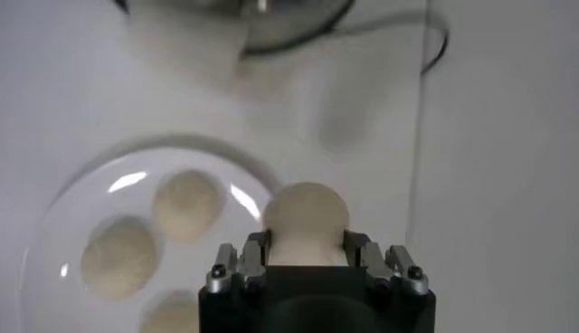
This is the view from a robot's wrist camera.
1. Where along the depth axis is pixel (x=222, y=99), counting from the camera in centimetres? Roughly is fine. Format: JSON
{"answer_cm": 46}
2. need distance pixel (x=405, y=277) to pixel (x=189, y=233)
Use centimetres. Roughly is fine. Format: JSON
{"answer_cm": 36}
3. I want the one farther from the camera, pixel (x=143, y=286) or pixel (x=418, y=27). Format: JSON
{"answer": "pixel (x=418, y=27)"}
4. Would pixel (x=405, y=277) be more than 9 centimetres from the camera in this shot? Format: JSON
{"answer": true}
5. Depth of pixel (x=189, y=233) from the viewer in centimetres? Roughly is fine. Format: JSON
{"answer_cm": 44}
